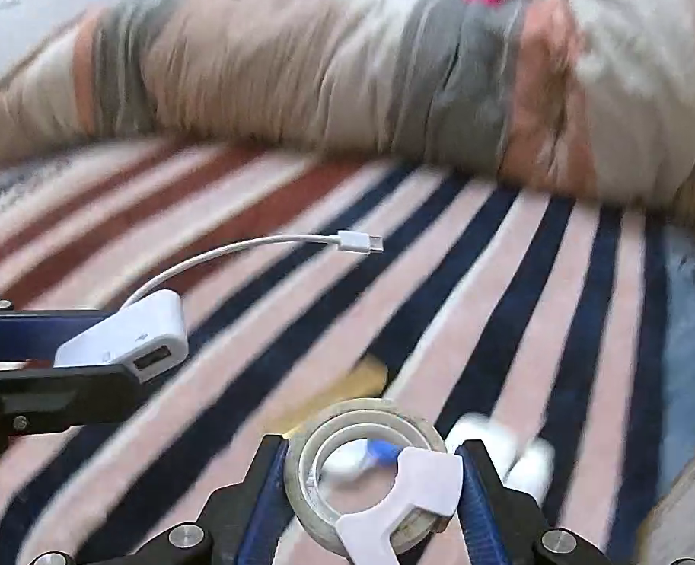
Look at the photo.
the camera and the point at (x=156, y=550) less than 4cm apart? Answer yes or no. No
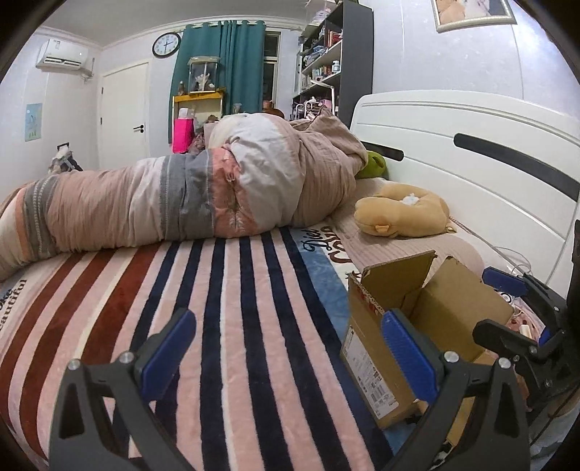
the camera and the point at (x=410, y=126) less than 30cm apart? Answer yes or no. No
